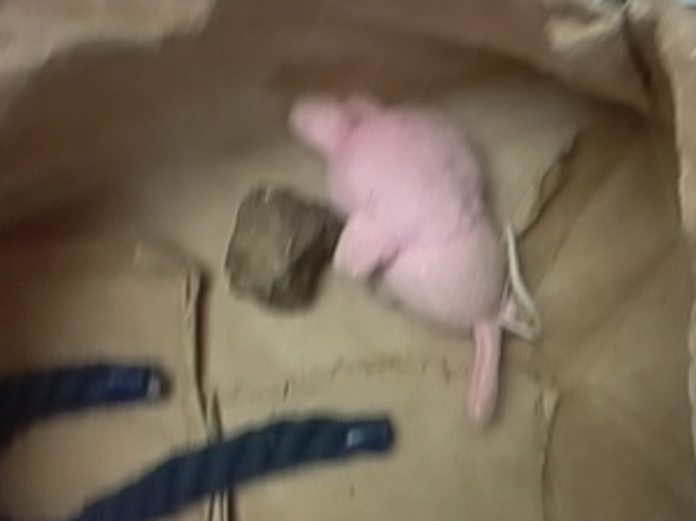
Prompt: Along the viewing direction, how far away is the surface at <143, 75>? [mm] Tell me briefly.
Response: The estimated depth of the surface at <143, 75> from the camera is 227 mm.

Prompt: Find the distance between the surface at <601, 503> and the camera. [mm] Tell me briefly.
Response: Looking through the camera, the surface at <601, 503> is about 225 mm away.

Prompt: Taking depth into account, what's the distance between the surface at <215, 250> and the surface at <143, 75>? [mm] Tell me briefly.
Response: distance from the surface at <215, 250> to the surface at <143, 75> is roughly 59 mm

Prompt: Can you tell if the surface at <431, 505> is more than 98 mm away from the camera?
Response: Yes

